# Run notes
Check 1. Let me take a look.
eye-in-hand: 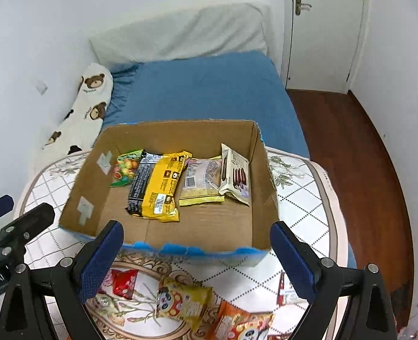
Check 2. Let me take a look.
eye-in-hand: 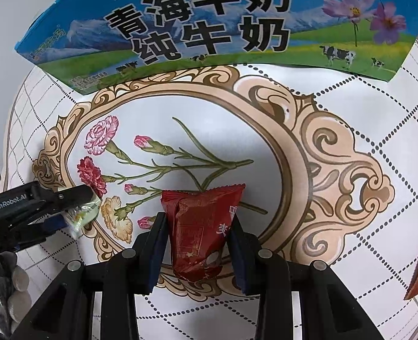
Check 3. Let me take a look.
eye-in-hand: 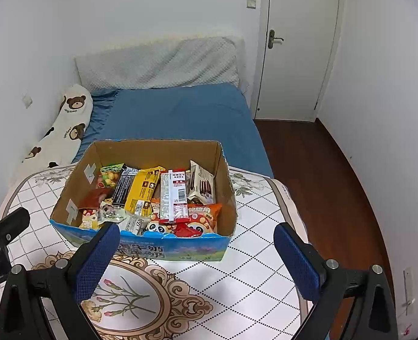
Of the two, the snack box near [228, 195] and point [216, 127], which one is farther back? point [216, 127]
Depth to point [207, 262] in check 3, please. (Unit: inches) 13.1 in
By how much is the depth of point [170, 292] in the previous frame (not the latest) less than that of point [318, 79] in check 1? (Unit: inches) 55.4 in
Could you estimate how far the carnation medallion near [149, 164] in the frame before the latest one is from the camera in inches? 5.8 in
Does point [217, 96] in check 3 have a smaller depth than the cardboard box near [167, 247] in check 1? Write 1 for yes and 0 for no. 0
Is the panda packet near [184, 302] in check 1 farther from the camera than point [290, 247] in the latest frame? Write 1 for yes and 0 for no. 1
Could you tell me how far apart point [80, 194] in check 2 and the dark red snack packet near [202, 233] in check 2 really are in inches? 5.0 in
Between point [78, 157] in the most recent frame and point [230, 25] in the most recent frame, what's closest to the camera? point [78, 157] in the most recent frame
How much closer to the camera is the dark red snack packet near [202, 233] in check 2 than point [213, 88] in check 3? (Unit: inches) 54.3 in
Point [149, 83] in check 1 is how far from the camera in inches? 46.6 in
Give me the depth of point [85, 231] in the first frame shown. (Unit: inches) 11.6 in
